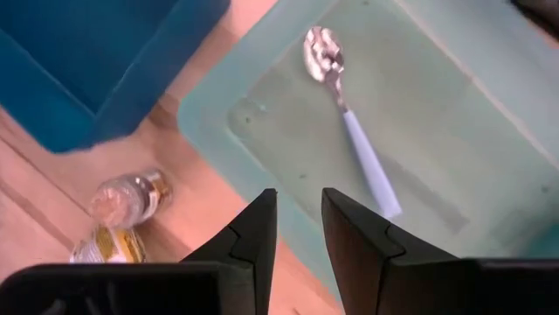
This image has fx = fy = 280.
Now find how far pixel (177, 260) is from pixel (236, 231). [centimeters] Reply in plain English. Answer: The 3D distance between pixel (236, 231) and pixel (177, 260) comes to 22.4 cm.
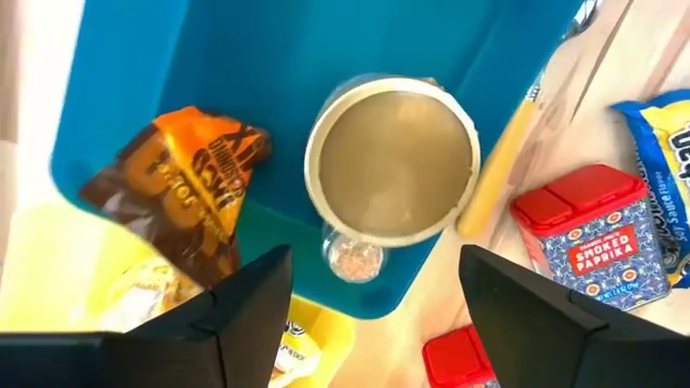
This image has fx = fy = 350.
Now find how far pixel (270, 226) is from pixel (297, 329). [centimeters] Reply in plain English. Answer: The 3D distance between pixel (297, 329) and pixel (270, 226) comes to 7.2 cm.
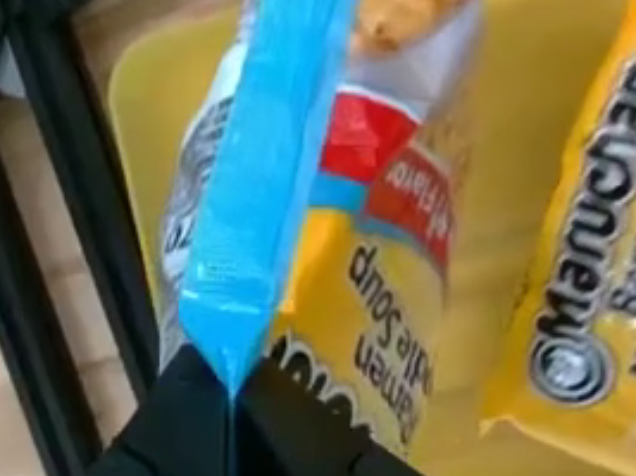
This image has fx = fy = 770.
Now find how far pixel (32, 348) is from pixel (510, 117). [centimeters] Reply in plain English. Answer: The 3D distance between pixel (510, 117) and pixel (32, 348) comes to 19.9 cm.
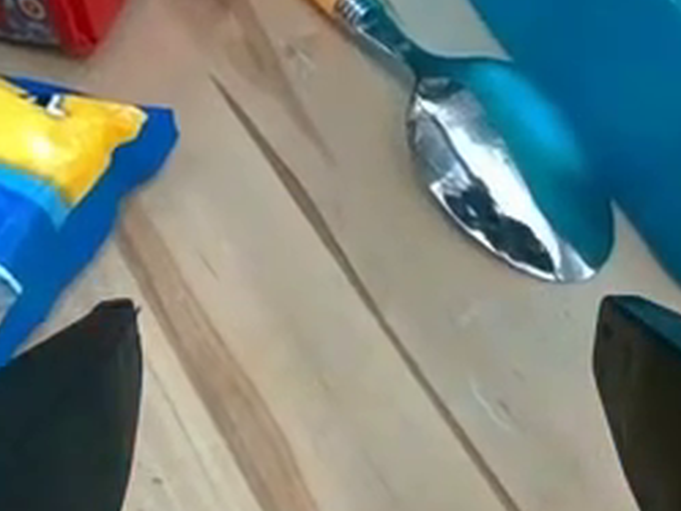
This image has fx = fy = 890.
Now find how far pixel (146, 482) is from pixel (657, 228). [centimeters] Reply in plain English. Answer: The 3D distance between pixel (657, 228) and pixel (146, 482) comes to 13.0 cm.
